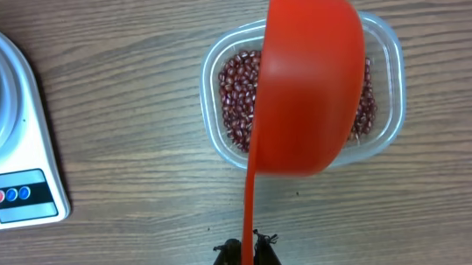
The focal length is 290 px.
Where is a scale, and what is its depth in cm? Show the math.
Pixel: (22, 199)
Edge pixels: (23, 55), (23, 226)
Apparent span = 226 − 55 = 171 px
Physical span ≈ 18.0 cm
Distance from the camera = focal length × physical span / apparent span = 290 × 18.0 / 171 = 30.5 cm
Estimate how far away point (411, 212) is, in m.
0.307
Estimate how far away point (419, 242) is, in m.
0.311
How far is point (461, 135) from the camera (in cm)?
29.4
